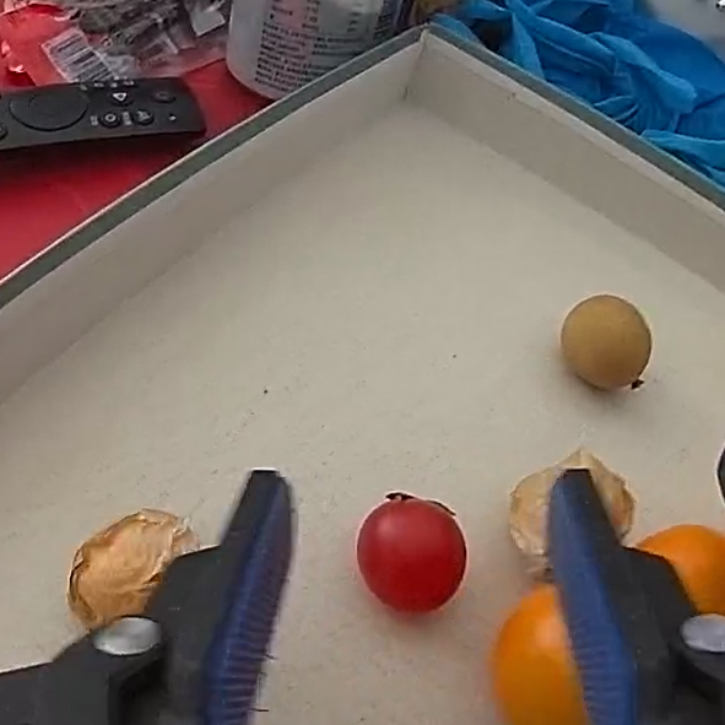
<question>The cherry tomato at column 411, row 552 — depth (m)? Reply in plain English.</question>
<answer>Seen from the camera, the cherry tomato at column 411, row 552 lies at a depth of 0.145 m.</answer>
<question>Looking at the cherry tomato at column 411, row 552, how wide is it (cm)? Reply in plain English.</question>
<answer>Measured across, the cherry tomato at column 411, row 552 comes to 2.2 cm.</answer>
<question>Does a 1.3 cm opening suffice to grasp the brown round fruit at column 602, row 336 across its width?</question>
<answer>no</answer>
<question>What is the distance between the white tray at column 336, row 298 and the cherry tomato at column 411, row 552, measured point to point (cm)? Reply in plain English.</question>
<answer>Between the white tray at column 336, row 298 and the cherry tomato at column 411, row 552, the distance is 8.9 cm.</answer>
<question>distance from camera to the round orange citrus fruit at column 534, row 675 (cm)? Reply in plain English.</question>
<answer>The camera is separated from the round orange citrus fruit at column 534, row 675 by 12.9 cm.</answer>
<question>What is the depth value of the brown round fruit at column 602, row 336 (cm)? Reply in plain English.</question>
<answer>The distance between the lens and the brown round fruit at column 602, row 336 is 20.2 cm.</answer>
